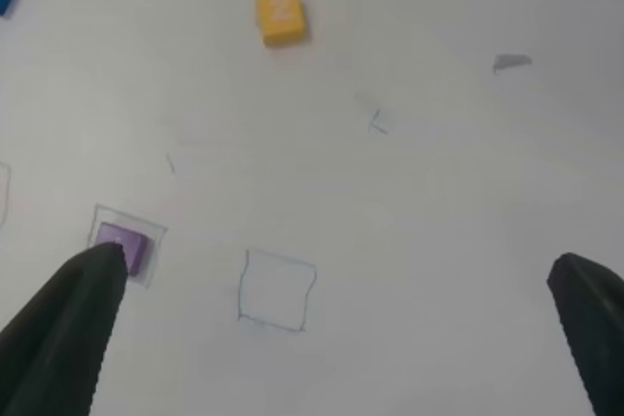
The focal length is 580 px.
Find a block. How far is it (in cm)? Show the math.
Pixel: (283, 25)
Endpoints: (258, 23), (303, 14)
Apparent size = sqrt((303 - 258)^2 + (23 - 14)^2) = 46 px
Actual size: about 3.2 cm
Depth = focal length * actual size / apparent size = 580 * 3.2 / 46 = 40.3 cm
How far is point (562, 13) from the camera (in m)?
0.41
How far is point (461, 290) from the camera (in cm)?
40.2
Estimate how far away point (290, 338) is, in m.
0.40
